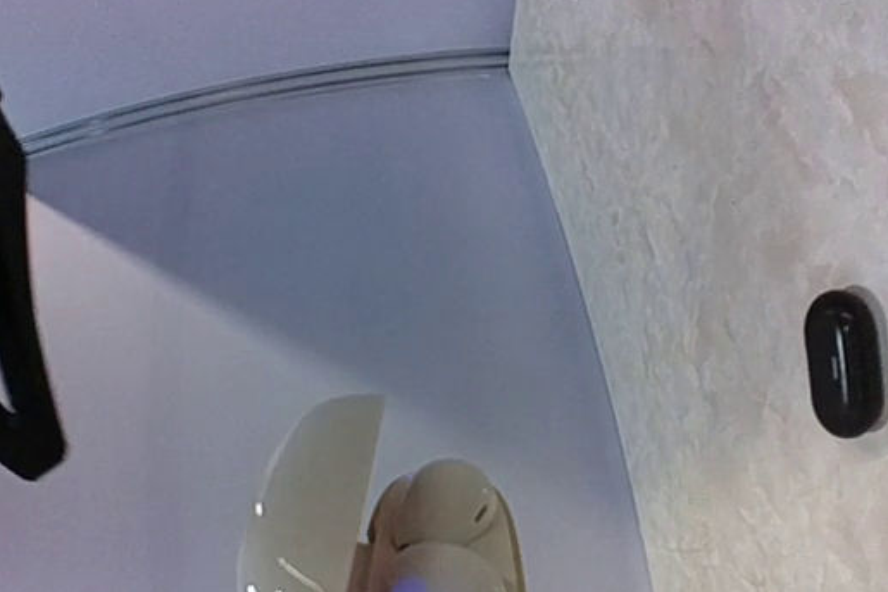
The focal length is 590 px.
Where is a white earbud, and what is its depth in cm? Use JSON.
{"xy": [449, 506], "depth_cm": 7.9}
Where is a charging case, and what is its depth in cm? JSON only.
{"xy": [307, 575], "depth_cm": 6.2}
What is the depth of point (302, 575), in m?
0.06
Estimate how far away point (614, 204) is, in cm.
50.4
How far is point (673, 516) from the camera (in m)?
0.46
